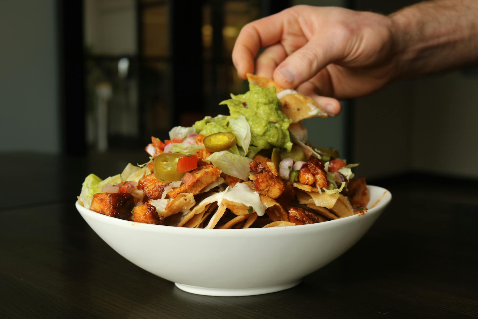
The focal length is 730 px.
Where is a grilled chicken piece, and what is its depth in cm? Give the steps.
Pixel: (200, 181)
Opposite edges: (148, 196), (218, 168)
Apparent size = sqrt((218 - 148)^2 + (196 - 168)^2) = 75 px
True size ≈ 5.7 cm
Distance = focal length * true size / apparent size = 730 * 5.7 / 75 = 55.5 cm
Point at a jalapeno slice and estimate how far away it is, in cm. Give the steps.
Pixel: (219, 141)
Opposite edges: (204, 144), (235, 139)
Apparent size = sqrt((235 - 204)^2 + (144 - 139)^2) = 31 px
True size ≈ 2.5 cm
Distance = focal length * true size / apparent size = 730 * 2.5 / 31 = 58.9 cm
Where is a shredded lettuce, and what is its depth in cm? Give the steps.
Pixel: (231, 164)
Opposite edges: (209, 155), (250, 171)
Apparent size = sqrt((250 - 209)^2 + (171 - 155)^2) = 44 px
True size ≈ 3.4 cm
Distance = focal length * true size / apparent size = 730 * 3.4 / 44 = 56.4 cm
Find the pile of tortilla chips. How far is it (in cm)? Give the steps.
Pixel: (235, 208)
Opposite edges: (102, 213), (365, 184)
Apparent size = sqrt((365 - 102)^2 + (213 - 184)^2) = 265 px
True size ≈ 20.3 cm
Distance = focal length * true size / apparent size = 730 * 20.3 / 265 = 55.9 cm
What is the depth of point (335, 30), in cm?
76.2
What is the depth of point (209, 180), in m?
0.560
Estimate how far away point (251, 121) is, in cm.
61.0
